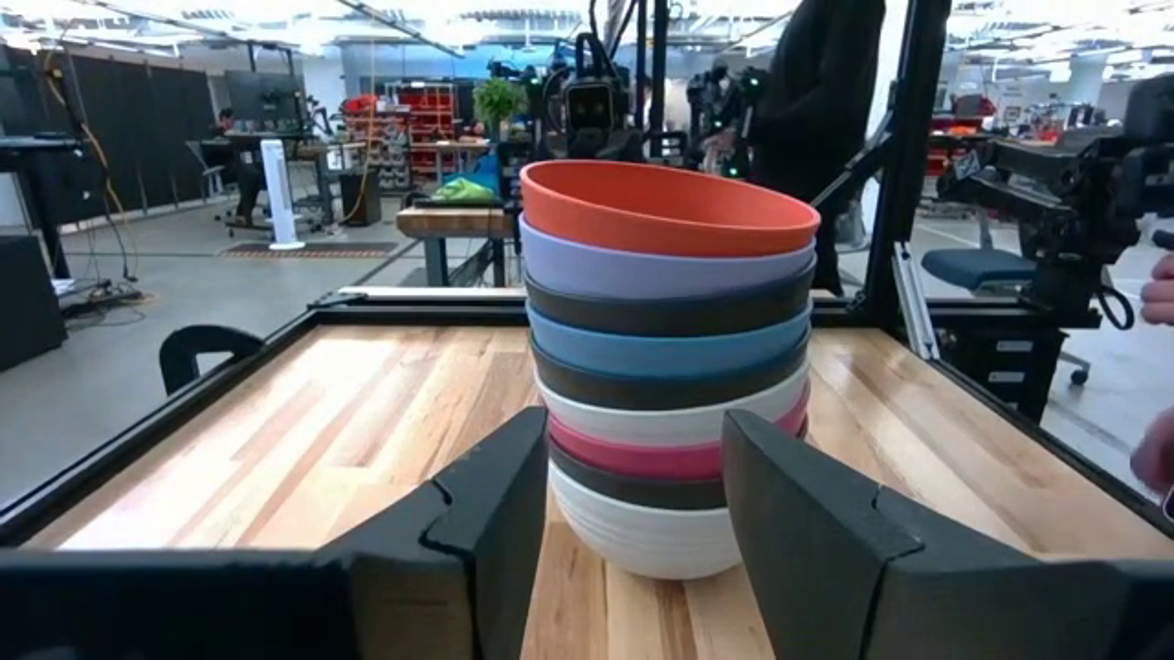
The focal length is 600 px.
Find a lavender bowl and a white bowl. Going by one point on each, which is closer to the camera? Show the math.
Lavender bowl: pixel (576, 268), depth ≈ 25.0 cm
White bowl: pixel (666, 543), depth ≈ 28.2 cm
Comparison: 25.0 < 28.2
Answer: lavender bowl
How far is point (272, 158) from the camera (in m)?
4.984
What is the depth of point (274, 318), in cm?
354.1
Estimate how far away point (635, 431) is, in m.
0.269
